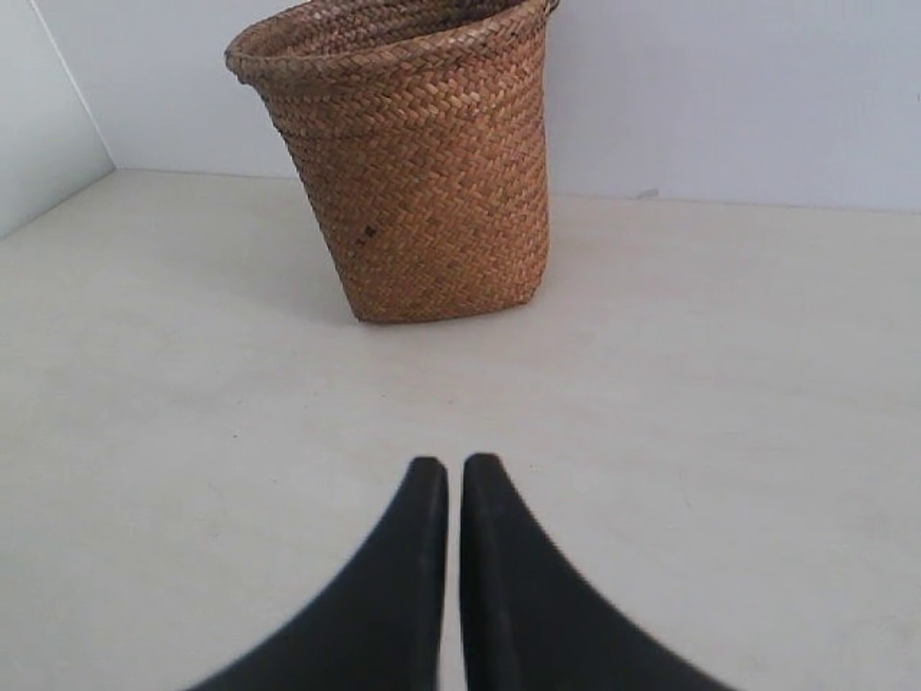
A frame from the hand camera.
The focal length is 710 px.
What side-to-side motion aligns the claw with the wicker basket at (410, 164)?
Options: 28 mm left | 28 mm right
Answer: 28 mm left
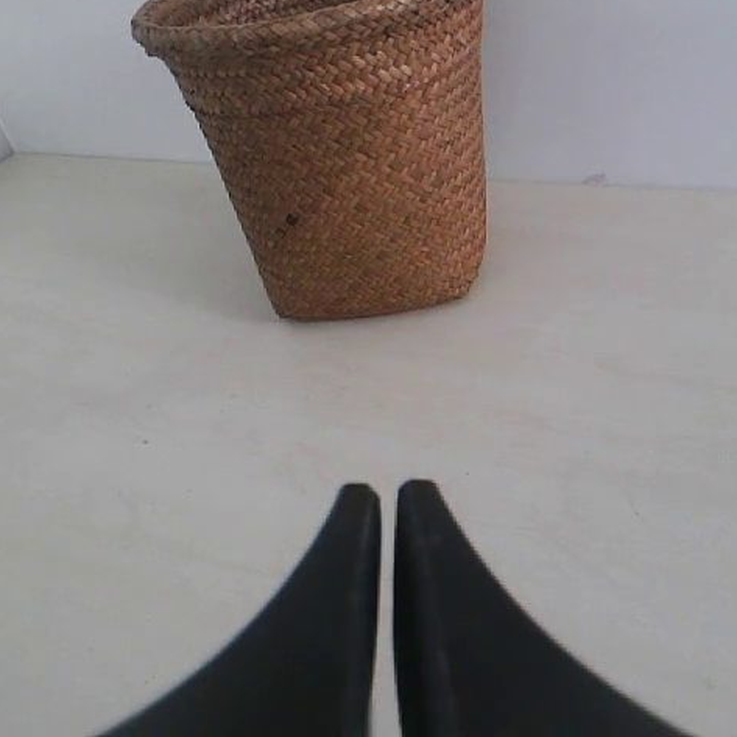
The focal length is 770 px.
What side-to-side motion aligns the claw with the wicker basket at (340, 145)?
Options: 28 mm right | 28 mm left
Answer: 28 mm left
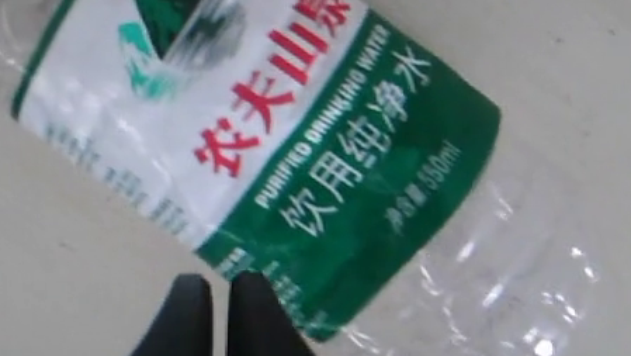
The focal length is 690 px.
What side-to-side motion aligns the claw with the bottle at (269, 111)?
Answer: 11 mm right
